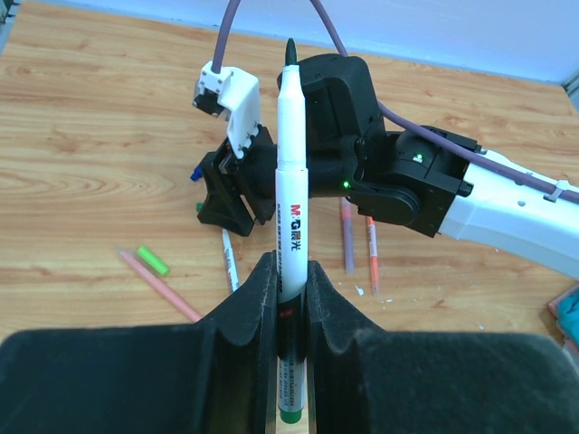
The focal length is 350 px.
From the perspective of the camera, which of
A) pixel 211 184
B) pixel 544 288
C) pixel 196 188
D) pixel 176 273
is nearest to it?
pixel 211 184

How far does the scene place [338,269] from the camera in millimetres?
468

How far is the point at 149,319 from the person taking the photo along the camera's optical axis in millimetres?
384

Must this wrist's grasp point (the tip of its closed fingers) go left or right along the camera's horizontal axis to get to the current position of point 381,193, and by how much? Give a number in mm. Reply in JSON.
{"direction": "right", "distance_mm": 67}

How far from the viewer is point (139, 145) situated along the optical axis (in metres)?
0.480

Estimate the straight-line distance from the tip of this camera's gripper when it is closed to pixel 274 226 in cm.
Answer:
34.1

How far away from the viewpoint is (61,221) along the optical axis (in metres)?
0.408

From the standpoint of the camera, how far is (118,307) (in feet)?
1.253

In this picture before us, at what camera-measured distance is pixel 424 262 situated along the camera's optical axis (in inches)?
19.95

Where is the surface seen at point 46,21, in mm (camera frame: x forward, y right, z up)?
(541, -385, 308)

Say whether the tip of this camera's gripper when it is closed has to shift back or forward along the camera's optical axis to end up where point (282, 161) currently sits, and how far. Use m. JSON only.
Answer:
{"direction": "back", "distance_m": 0.047}

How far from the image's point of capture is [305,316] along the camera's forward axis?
0.392 ft

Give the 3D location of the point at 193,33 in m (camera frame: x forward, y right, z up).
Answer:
(0.608, -0.177, 0.325)

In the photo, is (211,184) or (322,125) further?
(211,184)

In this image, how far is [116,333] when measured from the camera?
3.4cm

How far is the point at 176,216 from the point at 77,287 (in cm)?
13.4

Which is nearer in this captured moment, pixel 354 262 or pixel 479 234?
pixel 479 234

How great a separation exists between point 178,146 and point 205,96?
0.206 metres

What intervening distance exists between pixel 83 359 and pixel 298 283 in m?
0.085

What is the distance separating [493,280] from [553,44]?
1.946 ft

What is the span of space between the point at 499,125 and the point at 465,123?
8.7 centimetres

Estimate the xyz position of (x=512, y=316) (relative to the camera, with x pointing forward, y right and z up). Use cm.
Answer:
(50.2, 31.2, -13.7)

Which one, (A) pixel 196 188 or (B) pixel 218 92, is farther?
(A) pixel 196 188

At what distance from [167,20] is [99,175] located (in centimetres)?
33.8

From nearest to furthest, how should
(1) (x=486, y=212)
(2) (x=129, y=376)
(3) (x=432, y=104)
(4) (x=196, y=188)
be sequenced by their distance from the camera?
(2) (x=129, y=376) < (1) (x=486, y=212) < (4) (x=196, y=188) < (3) (x=432, y=104)

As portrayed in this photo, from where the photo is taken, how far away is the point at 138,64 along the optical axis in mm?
546

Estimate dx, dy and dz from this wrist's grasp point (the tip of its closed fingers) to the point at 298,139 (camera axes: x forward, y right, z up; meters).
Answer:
(-0.048, 0.002, 0.042)
